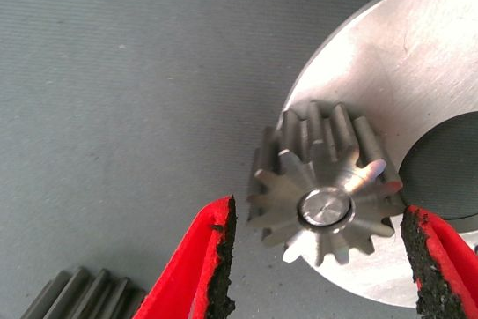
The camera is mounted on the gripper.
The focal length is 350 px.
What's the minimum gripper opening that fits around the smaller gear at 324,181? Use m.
0.041 m
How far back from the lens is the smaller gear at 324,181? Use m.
0.087 m
